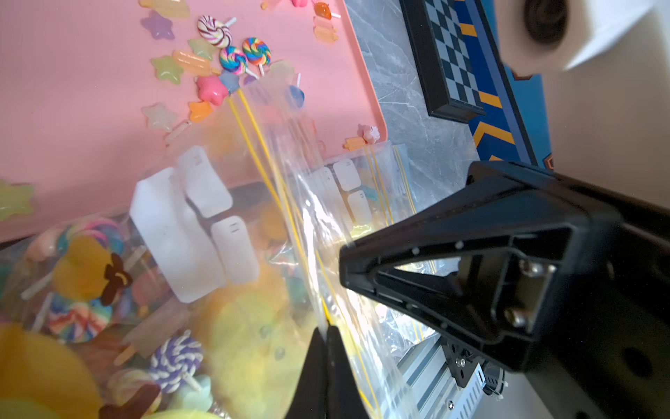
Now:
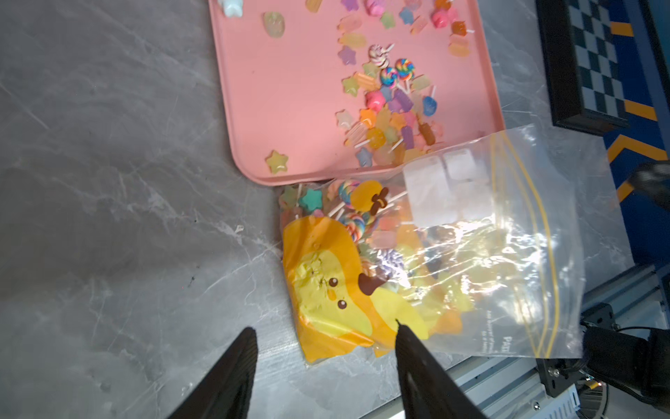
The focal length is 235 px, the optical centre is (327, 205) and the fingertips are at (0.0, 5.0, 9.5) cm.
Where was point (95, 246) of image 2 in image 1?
out of view
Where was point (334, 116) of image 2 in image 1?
[140, 112]
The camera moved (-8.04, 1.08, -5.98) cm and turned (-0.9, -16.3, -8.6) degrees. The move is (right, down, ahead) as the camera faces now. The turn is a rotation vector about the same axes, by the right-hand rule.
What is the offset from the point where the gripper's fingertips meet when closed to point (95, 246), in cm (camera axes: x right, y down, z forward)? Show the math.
Match in image 1: out of view, so can't triangulate
Estimated depth: about 17.9 cm
Right of the camera: about -17.7 cm
Down from the camera: about 2.9 cm
From the fingertips = (right, down, depth) - fingertips = (-17.7, 2.9, 17.9) - (0.0, 5.0, 9.5) = (-17.7, -2.1, 8.4) cm
Between the fingers? no
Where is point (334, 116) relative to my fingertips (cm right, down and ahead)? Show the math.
Match in image 1: (140, 112)
Lens distortion: small
Corrected for the turn = (140, 112) rotated by (0.9, 16.3, 8.6) degrees = (243, 103)
Disparity in x = 243 - 334 = -91 px
Pixels from centre = 243 - 327 = -84 px
Depth = (focal length * move right - pixels from centre * move ahead) / disparity = (235 * (-8.04) - (-84) * (-5.98)) / (-91) = (-1889.4 - 502.32) / (-91) = -2391.72 / (-91) = 26.3 cm
Right of the camera: about 0.7 cm
Down from the camera: about -9.3 cm
From the fingertips = (right, down, depth) - fingertips = (0.7, -9.3, 26.3) - (0.0, 5.0, 9.5) = (0.7, -14.3, 16.8) cm
Between the fingers? no
